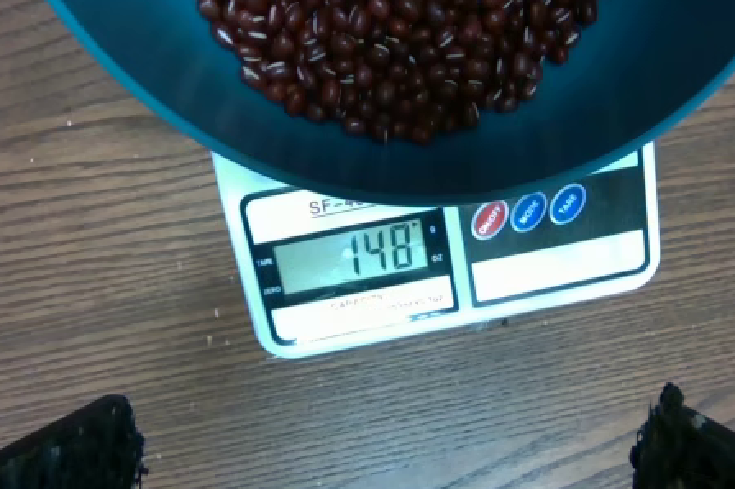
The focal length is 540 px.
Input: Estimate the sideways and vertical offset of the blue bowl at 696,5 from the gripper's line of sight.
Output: right by 70mm, then up by 67mm
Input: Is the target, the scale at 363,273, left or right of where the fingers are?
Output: left
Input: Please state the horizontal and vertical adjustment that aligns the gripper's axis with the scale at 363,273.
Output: left by 13mm, then down by 22mm
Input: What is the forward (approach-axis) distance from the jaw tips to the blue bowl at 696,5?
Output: around 65mm
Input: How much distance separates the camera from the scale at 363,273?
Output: around 190mm
